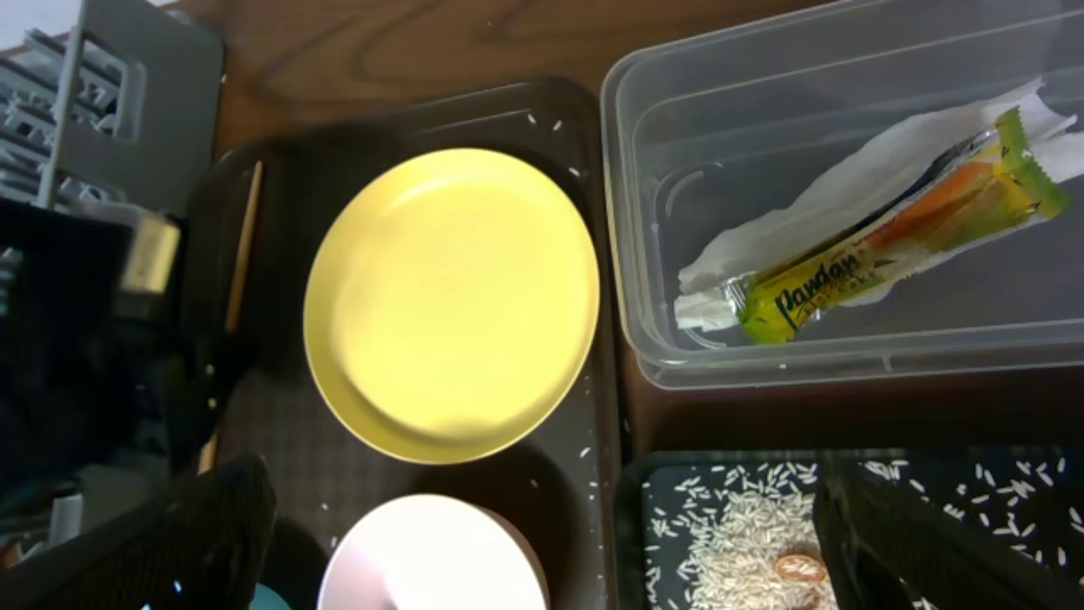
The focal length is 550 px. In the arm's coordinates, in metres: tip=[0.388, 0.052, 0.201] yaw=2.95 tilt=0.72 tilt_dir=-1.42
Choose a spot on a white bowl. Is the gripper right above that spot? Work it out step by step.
White bowl: at (431, 556)
Going straight down, the gripper lands at: (651, 461)
Gap right in the image ≈ -0.124 m
Gap up in the image ≈ -0.053 m
Image right, in the arm's axes = (cos(yaw), sin(yaw)) = (cos(2.95), sin(2.95)) = (-0.982, 0.190)
Image up, in the arm's axes = (-sin(yaw), cos(yaw)) = (-0.190, -0.982)
Move = gap right × image right + gap up × image up = -0.124 × (-0.982, 0.190) + (-0.053) × (-0.190, -0.982) = (0.132, 0.028) m
Goal = tip + move = (0.388, 0.052) + (0.132, 0.028) = (0.520, 0.080) m
Length of the move = √(0.132² + 0.028²) = 0.135 m
Lined up (within 0.02 m)? 0.135 ≥ 0.02, so no
